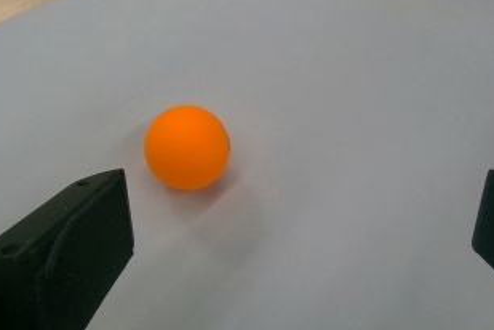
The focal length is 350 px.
> What's the grasp width for the orange ball? Reply in plain English.
From the image, the width of the orange ball is estimated at 1.5 inches.
